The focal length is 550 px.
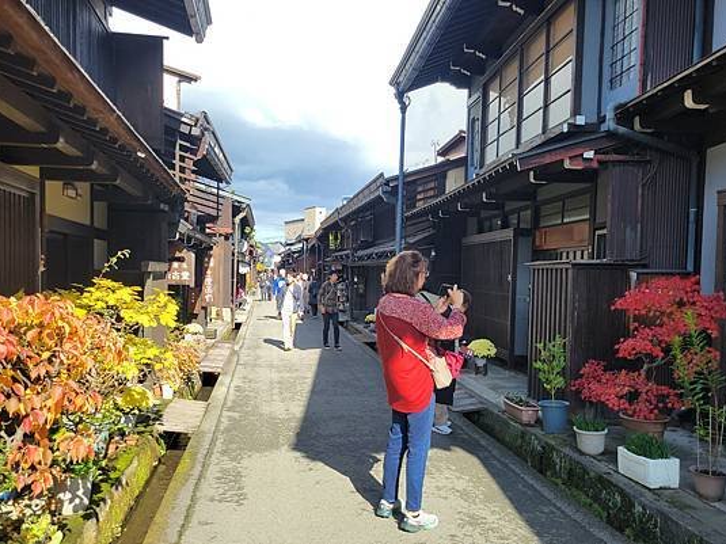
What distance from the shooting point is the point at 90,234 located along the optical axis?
871 centimetres

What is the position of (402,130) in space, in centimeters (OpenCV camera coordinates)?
(119, -428, 1679)

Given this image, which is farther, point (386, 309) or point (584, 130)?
point (584, 130)

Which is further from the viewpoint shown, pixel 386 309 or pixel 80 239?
pixel 80 239

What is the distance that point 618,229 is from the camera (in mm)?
7197

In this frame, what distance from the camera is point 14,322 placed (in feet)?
11.0

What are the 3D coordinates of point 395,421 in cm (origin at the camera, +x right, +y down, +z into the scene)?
(27, 122, 453)

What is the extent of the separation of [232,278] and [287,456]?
1854 centimetres

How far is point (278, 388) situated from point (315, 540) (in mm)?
5957

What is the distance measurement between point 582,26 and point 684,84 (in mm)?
4253

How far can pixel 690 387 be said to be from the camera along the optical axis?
201 inches

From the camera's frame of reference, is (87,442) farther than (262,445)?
No

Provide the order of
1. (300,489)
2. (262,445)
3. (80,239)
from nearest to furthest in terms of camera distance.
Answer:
(300,489), (262,445), (80,239)

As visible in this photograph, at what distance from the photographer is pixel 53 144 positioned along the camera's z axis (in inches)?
179

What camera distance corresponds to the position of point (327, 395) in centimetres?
961

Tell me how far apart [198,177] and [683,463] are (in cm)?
1451

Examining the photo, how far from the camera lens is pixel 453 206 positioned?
42.4ft

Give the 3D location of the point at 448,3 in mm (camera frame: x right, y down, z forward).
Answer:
(1681, -5287, 10894)

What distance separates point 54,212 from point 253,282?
44659 millimetres

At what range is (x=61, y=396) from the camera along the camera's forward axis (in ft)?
11.3

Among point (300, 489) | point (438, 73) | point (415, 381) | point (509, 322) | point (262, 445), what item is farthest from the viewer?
point (438, 73)

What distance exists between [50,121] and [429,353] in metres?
3.56

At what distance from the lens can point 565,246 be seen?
9788 mm
